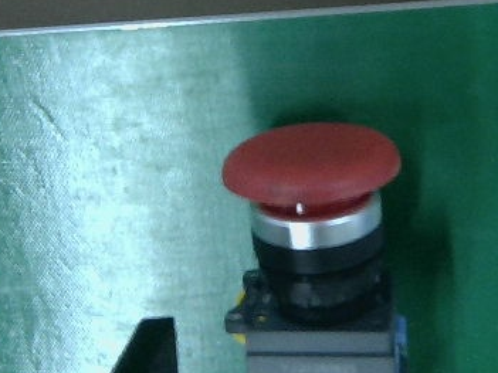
Is the red button less than 0.8 inches from where the fingers end?
[a] No
[b] Yes
[a]
